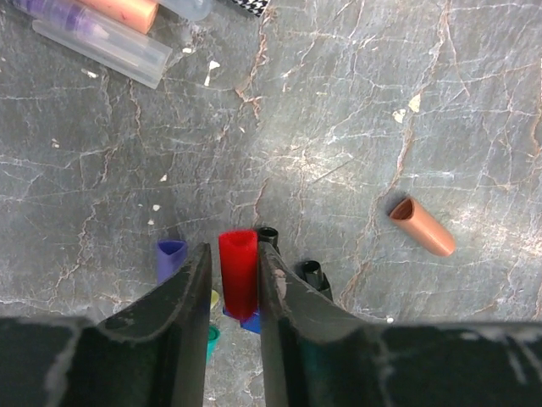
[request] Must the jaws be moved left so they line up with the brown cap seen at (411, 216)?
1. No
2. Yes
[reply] 1.
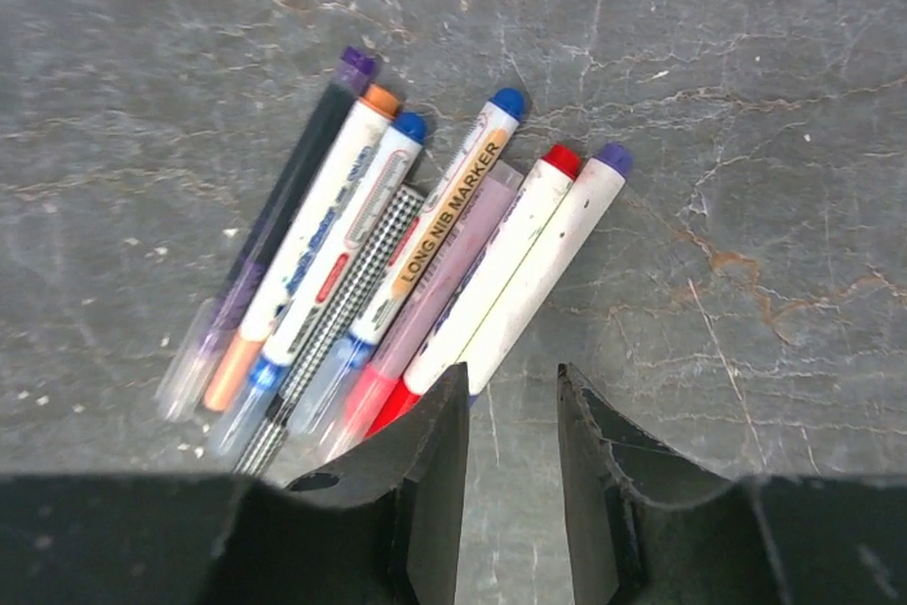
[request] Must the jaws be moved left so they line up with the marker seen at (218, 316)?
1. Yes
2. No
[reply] 1.
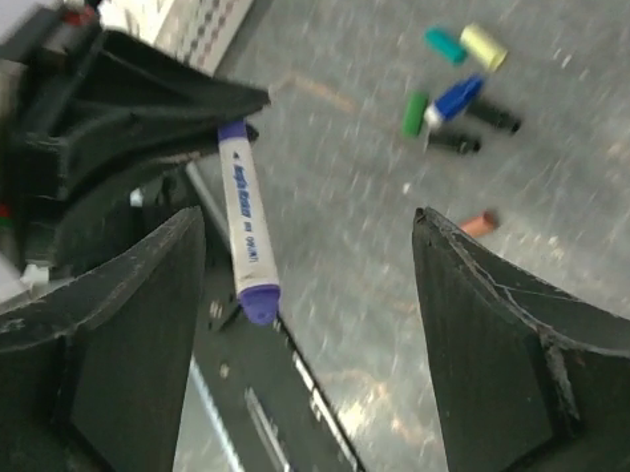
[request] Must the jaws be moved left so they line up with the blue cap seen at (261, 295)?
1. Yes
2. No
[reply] 1.
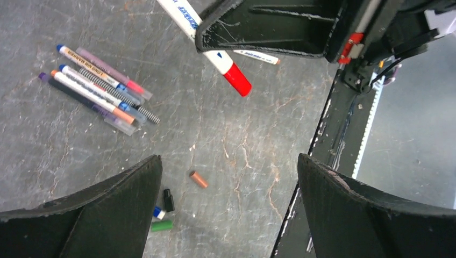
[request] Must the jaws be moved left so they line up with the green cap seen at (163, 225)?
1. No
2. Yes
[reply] 2.
